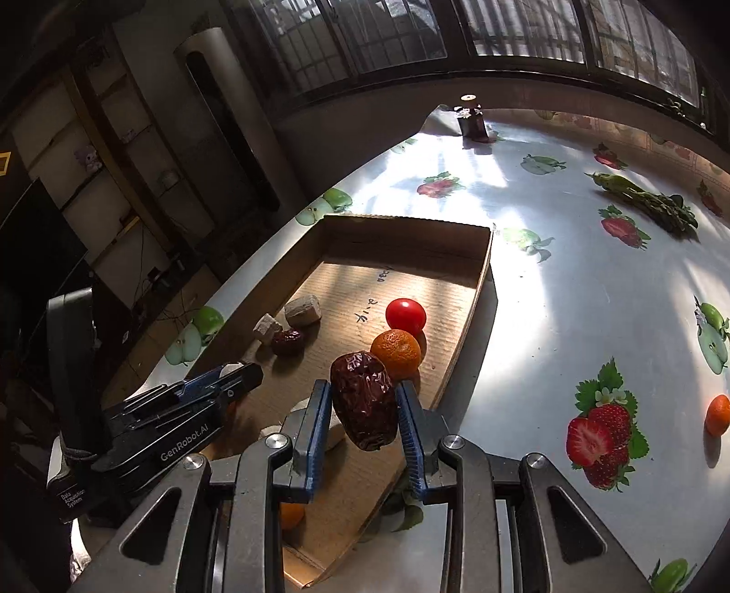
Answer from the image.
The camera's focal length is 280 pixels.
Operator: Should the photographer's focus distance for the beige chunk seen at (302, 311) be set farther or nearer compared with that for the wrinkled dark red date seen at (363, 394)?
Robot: farther
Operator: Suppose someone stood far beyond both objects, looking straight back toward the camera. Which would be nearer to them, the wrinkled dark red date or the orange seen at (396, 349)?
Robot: the orange
